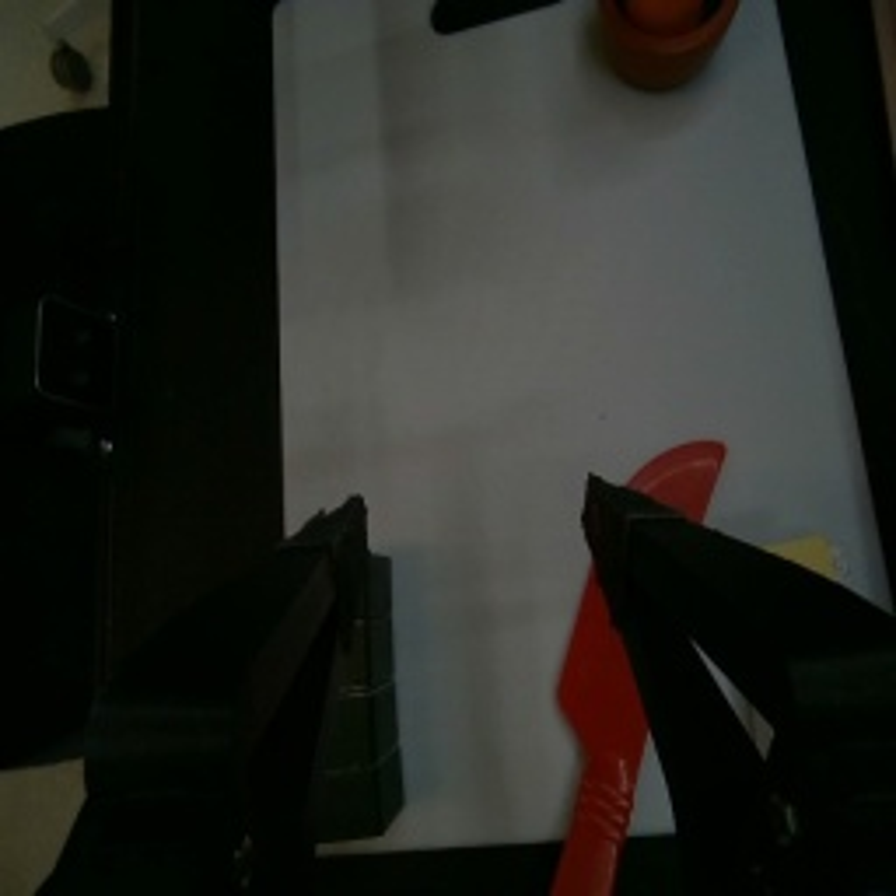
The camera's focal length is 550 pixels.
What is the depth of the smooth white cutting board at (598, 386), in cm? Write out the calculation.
Real span ~ 28.2 cm
Endpoints: (290, 445), (837, 341)
Span in the image = sqrt((837 - 290)**2 + (445 - 341)**2) = 557 px
Distance = focal length * real span / span in the image = 550 * 28.2 / 557 = 27.8 cm
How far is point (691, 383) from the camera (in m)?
0.27
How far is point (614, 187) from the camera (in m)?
0.30
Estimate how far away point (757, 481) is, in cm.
26.2
